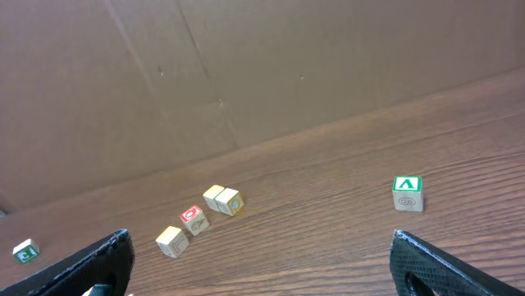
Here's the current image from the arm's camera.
Prompt: Check whether the red-lettered block at (195,222) measures more than 10 mm from side to side.
Response: Yes.

Prompt: Let me know the depth of the red-lettered block at (195,222).
Response: It's 408 mm away.

